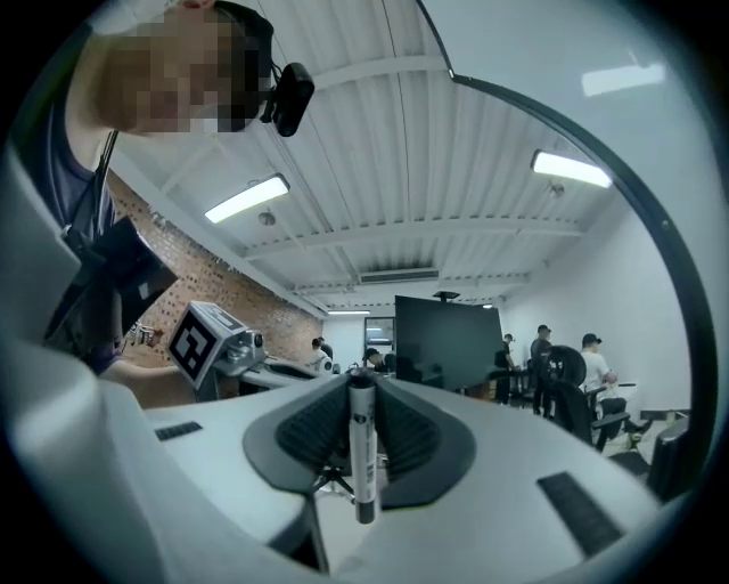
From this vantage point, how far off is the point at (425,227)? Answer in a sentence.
From the viewpoint of this photo, the point at (425,227) is 7.1 feet away.
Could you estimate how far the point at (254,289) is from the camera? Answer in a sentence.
The depth of the point at (254,289) is 10.0 feet.
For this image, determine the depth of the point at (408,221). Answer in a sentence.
The estimated depth of the point at (408,221) from the camera is 7.3 feet.
